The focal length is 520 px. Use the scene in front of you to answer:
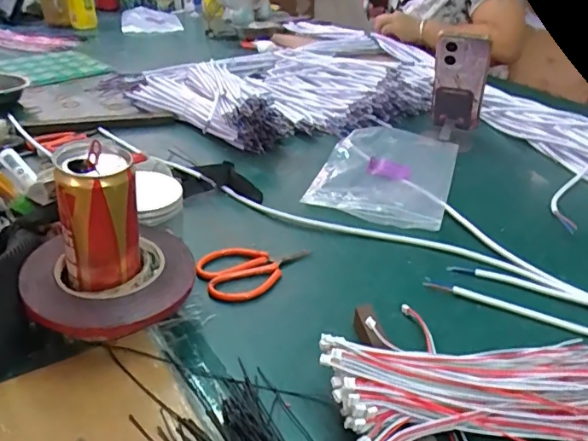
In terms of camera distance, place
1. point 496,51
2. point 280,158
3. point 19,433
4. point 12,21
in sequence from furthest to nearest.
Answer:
point 12,21 → point 496,51 → point 280,158 → point 19,433

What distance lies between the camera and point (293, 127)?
0.837m

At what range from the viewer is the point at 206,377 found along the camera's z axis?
0.406m

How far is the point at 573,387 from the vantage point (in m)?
0.374

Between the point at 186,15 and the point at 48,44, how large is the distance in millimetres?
664

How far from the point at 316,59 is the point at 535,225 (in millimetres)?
603

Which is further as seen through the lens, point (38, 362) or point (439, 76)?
point (439, 76)

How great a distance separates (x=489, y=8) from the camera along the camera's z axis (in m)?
1.259

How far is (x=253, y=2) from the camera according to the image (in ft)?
5.442

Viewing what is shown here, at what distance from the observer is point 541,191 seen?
0.688 meters

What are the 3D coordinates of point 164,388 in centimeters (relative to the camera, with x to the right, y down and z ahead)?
(-9.7, 12.6, 39.4)

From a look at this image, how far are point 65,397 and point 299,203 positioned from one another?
1.132ft

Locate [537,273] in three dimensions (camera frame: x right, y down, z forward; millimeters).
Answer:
(247, 54, 531)

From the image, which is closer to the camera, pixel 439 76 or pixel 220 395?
pixel 220 395

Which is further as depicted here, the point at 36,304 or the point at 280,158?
the point at 280,158

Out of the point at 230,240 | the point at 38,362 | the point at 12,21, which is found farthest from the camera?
the point at 12,21

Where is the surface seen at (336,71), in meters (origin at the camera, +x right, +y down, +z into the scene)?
(0.082, -0.286, 1.001)

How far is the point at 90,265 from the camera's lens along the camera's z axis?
41.6cm

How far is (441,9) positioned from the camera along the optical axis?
51.46 inches

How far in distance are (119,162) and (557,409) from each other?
366 mm

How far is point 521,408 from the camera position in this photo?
1.188ft

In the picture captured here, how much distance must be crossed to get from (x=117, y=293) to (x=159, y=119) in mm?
520

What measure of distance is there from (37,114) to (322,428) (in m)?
0.742
